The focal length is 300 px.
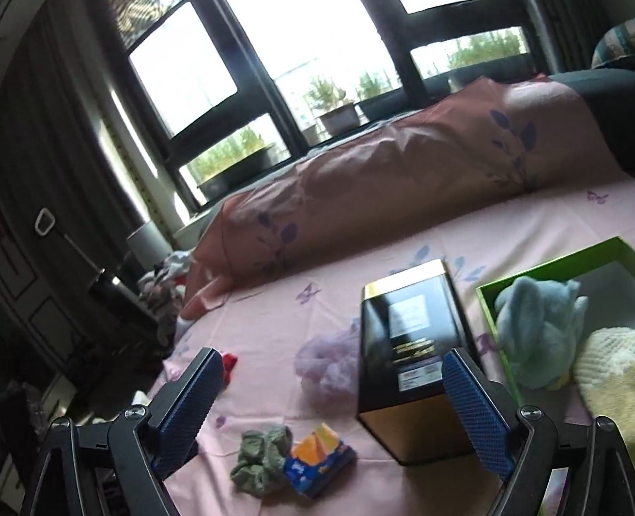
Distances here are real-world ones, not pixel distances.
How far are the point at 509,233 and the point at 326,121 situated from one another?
1102 millimetres

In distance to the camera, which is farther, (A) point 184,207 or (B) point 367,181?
(A) point 184,207

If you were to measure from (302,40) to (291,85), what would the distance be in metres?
0.221

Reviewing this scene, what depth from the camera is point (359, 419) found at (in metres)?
0.183

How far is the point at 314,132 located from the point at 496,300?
4.148 ft

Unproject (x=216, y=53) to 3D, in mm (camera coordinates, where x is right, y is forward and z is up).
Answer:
(-477, 1091, 945)

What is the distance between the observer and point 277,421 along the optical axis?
1.155ft

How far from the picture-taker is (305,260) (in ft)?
2.338

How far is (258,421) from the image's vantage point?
1.200 feet

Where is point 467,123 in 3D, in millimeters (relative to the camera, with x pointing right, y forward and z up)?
(309, 524, 285)

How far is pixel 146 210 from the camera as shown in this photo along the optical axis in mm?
1322

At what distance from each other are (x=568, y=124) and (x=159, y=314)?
121.3 cm

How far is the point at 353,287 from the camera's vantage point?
1.728ft

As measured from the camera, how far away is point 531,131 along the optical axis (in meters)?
0.454

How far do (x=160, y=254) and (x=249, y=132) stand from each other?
0.705m

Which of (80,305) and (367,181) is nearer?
(367,181)

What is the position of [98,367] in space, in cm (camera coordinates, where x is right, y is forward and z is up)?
(-173.0, 176.1, -82.9)

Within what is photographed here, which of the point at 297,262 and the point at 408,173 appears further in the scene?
the point at 297,262

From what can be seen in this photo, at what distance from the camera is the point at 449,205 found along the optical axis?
0.565 metres

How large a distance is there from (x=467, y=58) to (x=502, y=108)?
0.840 metres

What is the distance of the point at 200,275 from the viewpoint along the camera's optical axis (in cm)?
77.5

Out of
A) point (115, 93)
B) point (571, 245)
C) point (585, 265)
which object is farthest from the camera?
point (115, 93)

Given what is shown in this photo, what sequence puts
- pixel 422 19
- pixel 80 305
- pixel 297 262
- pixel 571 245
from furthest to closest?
pixel 80 305 > pixel 422 19 > pixel 297 262 > pixel 571 245
